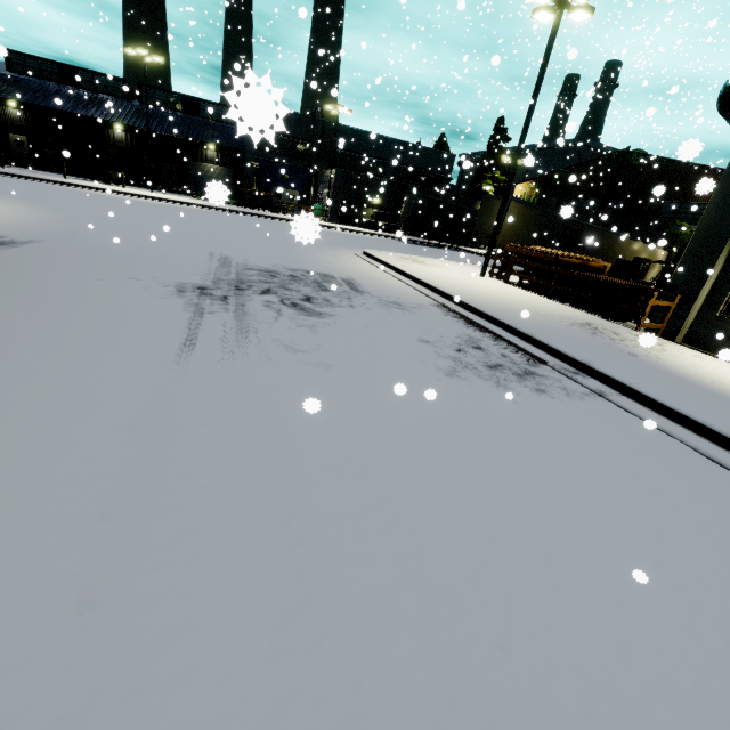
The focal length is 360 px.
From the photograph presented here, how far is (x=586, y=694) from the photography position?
1.97m

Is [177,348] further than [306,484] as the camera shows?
Yes

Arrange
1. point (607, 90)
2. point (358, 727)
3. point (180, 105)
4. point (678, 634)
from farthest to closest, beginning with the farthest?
point (607, 90), point (180, 105), point (678, 634), point (358, 727)

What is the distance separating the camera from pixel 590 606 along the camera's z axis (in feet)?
8.04

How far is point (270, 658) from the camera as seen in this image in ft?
6.16

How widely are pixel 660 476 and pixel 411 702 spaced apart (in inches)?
154

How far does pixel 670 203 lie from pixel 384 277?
88.6ft

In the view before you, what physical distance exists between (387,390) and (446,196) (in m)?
40.5

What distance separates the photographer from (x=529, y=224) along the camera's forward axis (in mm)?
21984

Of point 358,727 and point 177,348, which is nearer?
point 358,727

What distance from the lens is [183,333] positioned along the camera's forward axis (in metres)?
5.52

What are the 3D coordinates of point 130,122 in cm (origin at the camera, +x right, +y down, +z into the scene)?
(-2358, -2438, 3672)

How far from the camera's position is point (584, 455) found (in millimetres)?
4246

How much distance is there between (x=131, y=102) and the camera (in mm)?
41438

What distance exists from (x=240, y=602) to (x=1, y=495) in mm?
1844

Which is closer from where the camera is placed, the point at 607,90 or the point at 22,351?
the point at 22,351

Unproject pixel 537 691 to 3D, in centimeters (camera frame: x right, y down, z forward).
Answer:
(92, 174, 194)

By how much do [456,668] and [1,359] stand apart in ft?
17.1

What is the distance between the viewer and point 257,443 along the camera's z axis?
3424 mm

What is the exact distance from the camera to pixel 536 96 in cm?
1408

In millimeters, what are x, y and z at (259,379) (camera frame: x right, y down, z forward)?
(-1324, 179, 4582)

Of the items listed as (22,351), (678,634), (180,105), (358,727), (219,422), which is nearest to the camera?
(358,727)

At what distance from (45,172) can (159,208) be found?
2214 cm
